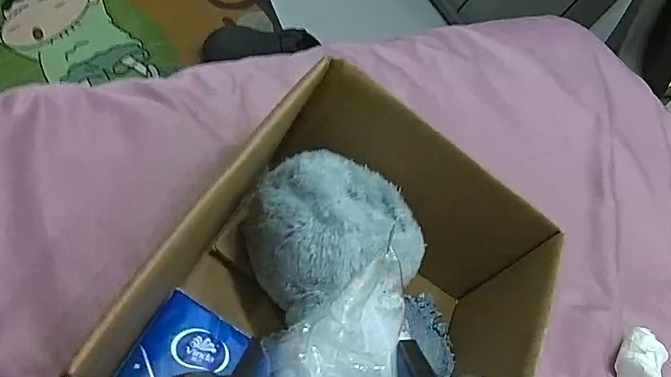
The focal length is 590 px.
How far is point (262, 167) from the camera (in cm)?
28.6
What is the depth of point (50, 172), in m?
0.27
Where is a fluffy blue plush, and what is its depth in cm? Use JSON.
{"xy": [327, 231], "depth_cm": 24.6}
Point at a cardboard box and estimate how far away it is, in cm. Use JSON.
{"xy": [507, 271], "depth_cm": 31.5}
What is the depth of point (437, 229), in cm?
32.1
